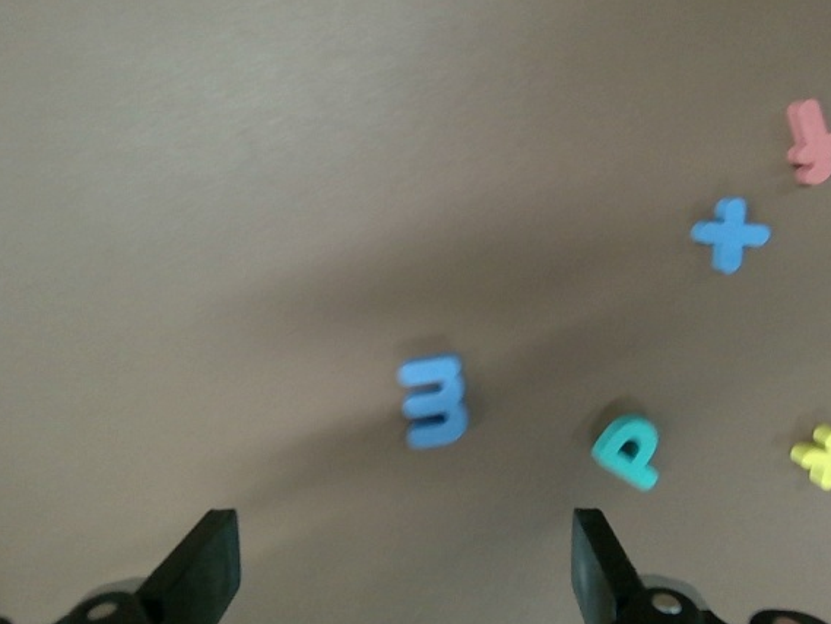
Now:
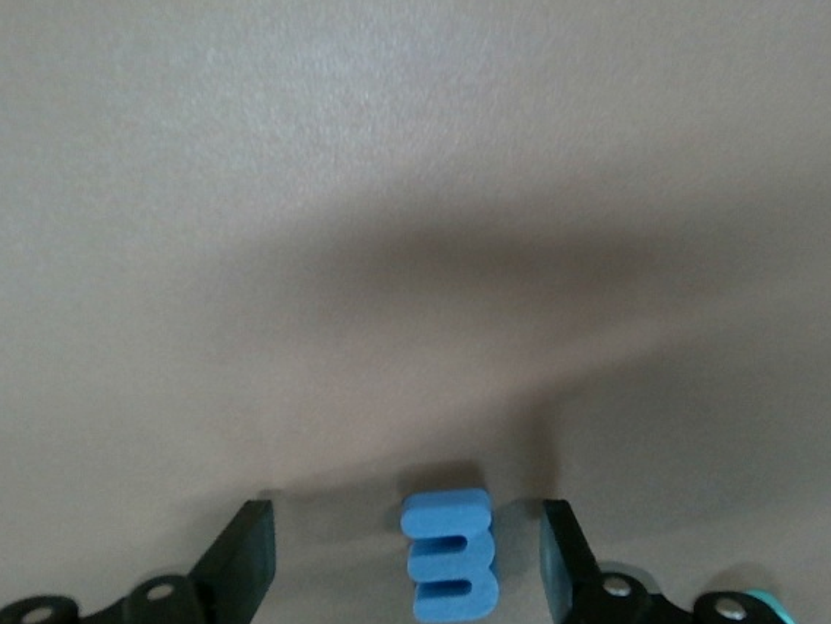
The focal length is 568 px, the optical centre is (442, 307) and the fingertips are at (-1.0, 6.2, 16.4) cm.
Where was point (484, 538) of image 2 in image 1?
[455, 381]
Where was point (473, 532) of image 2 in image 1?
[447, 378]
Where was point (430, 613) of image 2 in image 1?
[420, 439]
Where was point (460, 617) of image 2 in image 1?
[442, 440]
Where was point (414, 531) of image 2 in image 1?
[406, 381]
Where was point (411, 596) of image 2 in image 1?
[405, 434]
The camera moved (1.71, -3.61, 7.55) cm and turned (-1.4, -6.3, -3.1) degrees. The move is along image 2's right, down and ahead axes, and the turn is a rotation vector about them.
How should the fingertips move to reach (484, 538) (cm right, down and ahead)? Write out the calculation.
Match in image 1: (455, 381)
Lens distortion: small
Without the rotation = (455, 381) rotated by (1.4, 6.3, 3.1) degrees = (514, 370)
Shift in y = 370 - 538 = -168 px
Pixels from centre = 370 - 307 = 63 px
Depth = (focal length · move down - pixels from centre · move ahead) / shift = (568 · (-3.61) - 63 · 7.55) / (-168) = (-2050.48 - 475.65) / (-168) = -2526.13 / (-168) = 15.0 cm
Right of the camera = (x - centre x) · depth / focal length = (484 - 442) · 15.0 / 568 = 1.1 cm
Down from the camera = (y - centre y) · depth / focal length = (538 - 307) · 15.0 / 568 = 6.1 cm
Offset = (right, down, depth) - fingertips = (1.1, 6.1, 15.0) - (-1.0, 6.2, 16.4) = (2.1, -0.1, -1.4) cm
Between the fingers? maybe
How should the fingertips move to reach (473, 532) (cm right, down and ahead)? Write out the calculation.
Match in image 1: (447, 378)
Lens distortion: small
Without the rotation = (447, 378) rotated by (1.4, 6.3, 3.1) degrees = (506, 366)
Shift in y = 366 - 532 = -166 px
Pixels from centre = 366 - 307 = 59 px
Depth = (focal length · move down - pixels from centre · move ahead) / shift = (568 · (-3.61) - 59 · 7.55) / (-166) = (-2050.48 - 445.45) / (-166) = -2495.93 / (-166) = 15.0 cm
Right of the camera = (x - centre x) · depth / focal length = (473 - 442) · 15.0 / 568 = 0.8 cm
Down from the camera = (y - centre y) · depth / focal length = (532 - 307) · 15.0 / 568 = 5.9 cm
Offset = (right, down, depth) - fingertips = (0.8, 5.9, 15.0) - (-1.0, 6.2, 16.4) = (1.8, -0.3, -1.4) cm
Between the fingers? yes
